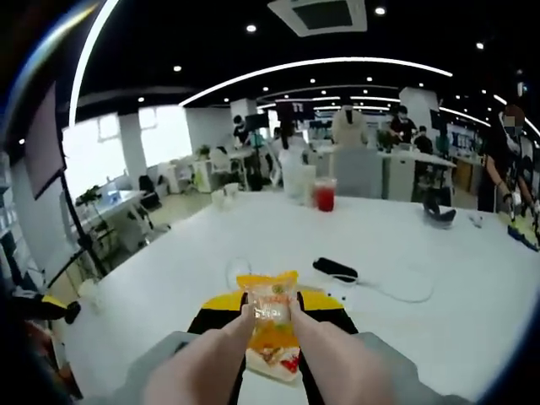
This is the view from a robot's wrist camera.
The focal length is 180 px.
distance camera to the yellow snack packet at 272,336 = 9.7 cm
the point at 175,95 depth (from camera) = 378.7 cm
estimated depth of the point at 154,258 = 51.6 cm
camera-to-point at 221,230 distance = 66.5 cm
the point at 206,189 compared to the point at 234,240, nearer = the point at 234,240
